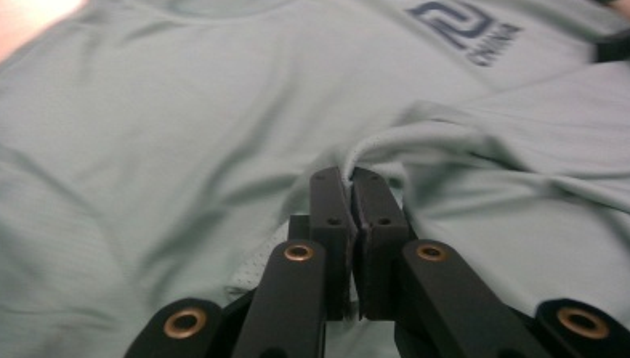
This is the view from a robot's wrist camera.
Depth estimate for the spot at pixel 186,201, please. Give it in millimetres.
169 mm
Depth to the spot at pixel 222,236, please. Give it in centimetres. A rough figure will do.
17 cm
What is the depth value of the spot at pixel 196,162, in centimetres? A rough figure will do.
19 cm
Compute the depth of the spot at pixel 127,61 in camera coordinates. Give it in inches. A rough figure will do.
9 in
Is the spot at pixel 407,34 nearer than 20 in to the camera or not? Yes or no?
Yes
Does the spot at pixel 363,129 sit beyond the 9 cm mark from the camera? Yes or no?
Yes
